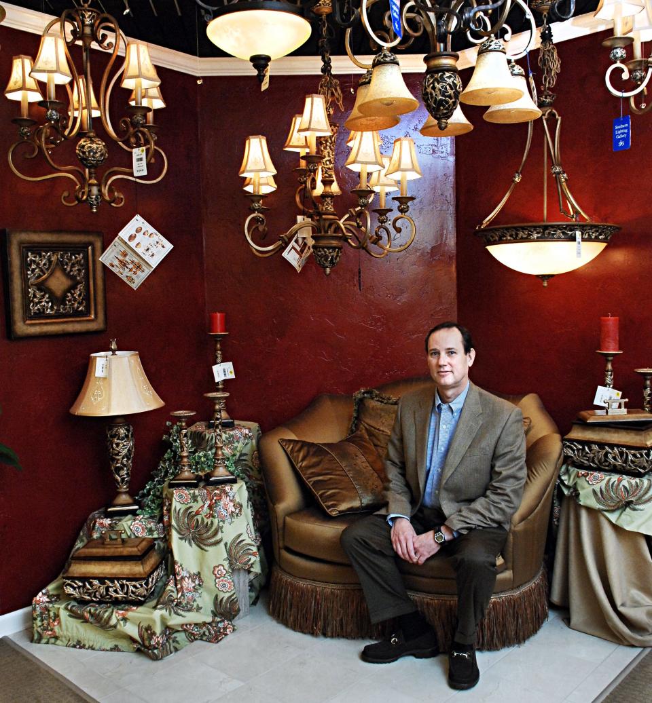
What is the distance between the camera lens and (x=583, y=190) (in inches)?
138

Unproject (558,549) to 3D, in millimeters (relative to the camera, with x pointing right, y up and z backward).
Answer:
(1028, -878, -3135)

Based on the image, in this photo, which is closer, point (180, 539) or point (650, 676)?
point (650, 676)

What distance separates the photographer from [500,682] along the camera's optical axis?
2.66 m

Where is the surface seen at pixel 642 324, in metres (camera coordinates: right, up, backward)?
(1.49, 0.13, -3.33)

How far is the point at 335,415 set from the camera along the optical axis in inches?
151

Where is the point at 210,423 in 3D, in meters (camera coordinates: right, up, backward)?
(-0.62, -0.38, -3.80)

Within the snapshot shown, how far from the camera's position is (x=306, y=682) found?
8.91 ft

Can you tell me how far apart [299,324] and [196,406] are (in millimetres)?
745

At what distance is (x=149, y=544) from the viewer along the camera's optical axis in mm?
3115

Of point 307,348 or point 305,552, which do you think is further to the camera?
point 307,348

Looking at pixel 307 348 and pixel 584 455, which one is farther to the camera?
pixel 307 348

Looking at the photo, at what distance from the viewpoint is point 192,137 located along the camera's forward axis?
3.92 metres

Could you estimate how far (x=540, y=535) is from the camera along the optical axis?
9.81 feet

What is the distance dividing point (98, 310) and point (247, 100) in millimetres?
1450

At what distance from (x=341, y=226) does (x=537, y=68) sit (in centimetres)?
142

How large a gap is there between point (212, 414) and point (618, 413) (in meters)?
2.17

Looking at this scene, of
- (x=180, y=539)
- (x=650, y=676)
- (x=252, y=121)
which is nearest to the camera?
(x=650, y=676)

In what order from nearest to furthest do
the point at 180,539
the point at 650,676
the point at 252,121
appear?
the point at 650,676
the point at 180,539
the point at 252,121

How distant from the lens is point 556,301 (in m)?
3.67

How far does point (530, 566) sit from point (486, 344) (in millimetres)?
1409

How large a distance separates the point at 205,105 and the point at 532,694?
10.7 ft

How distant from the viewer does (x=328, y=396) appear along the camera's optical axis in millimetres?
3949
